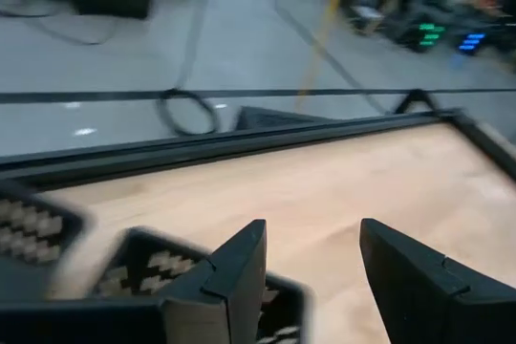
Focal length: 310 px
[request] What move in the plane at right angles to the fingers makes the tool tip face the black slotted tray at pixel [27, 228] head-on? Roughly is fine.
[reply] 6 in to the left, 1 in down
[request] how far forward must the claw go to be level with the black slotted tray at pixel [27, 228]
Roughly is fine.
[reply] 2 in
